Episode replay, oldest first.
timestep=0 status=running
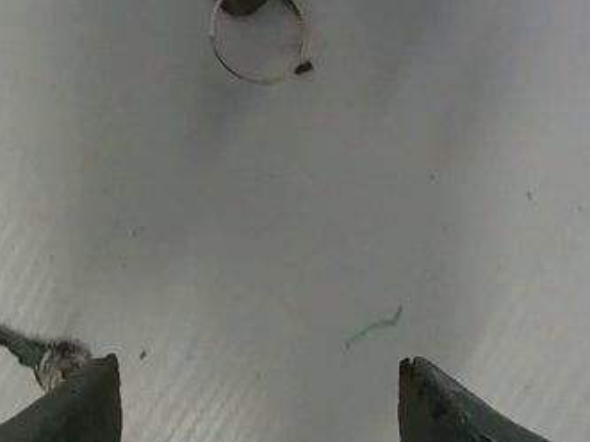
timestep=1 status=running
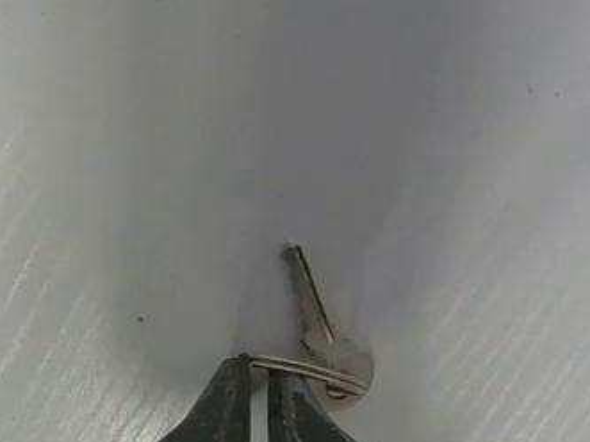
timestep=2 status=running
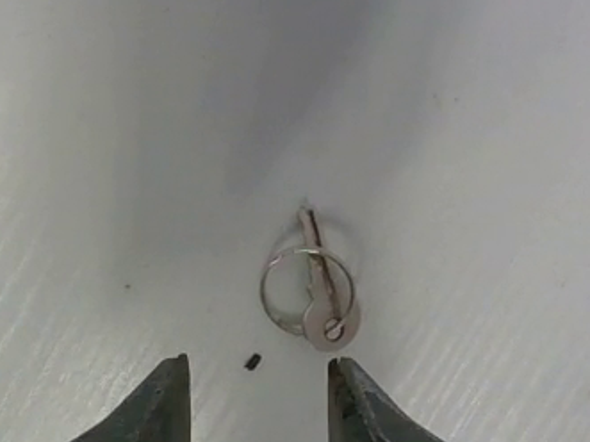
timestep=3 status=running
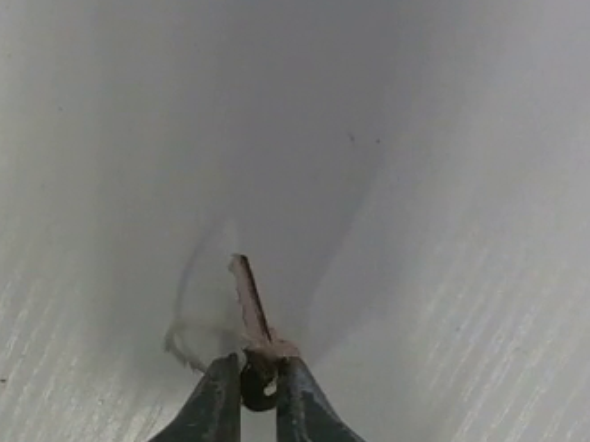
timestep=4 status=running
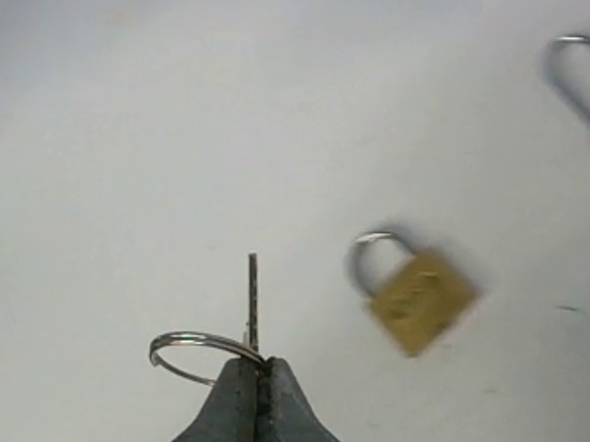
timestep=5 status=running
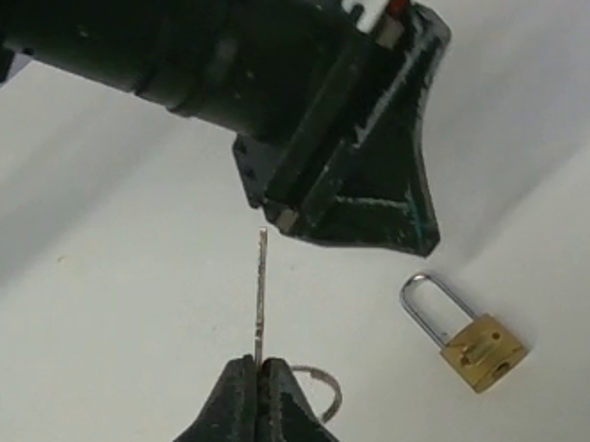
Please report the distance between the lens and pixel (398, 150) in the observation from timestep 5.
322 mm

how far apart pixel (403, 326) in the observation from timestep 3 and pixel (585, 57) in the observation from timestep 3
60 mm

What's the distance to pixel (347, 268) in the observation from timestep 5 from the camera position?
434 mm

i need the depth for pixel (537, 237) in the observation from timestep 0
193 mm

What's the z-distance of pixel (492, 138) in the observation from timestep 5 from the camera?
443 mm

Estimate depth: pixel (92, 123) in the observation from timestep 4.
474 mm

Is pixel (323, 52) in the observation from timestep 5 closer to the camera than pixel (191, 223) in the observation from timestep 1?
nope

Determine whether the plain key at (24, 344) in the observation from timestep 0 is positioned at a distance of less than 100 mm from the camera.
nope

